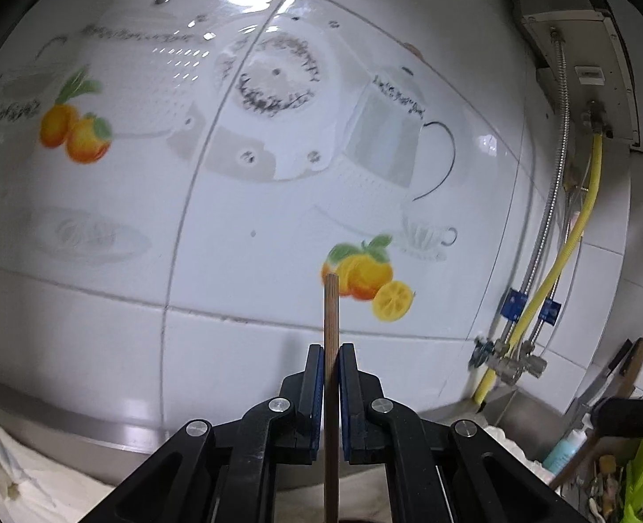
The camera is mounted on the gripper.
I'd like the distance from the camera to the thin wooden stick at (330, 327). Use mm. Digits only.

119

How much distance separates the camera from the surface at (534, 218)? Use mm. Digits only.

323

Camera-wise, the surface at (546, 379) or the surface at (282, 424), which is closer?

surface at (282, 424)

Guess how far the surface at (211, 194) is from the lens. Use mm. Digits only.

147

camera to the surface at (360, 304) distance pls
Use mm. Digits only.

212

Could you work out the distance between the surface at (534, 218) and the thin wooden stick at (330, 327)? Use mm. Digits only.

395

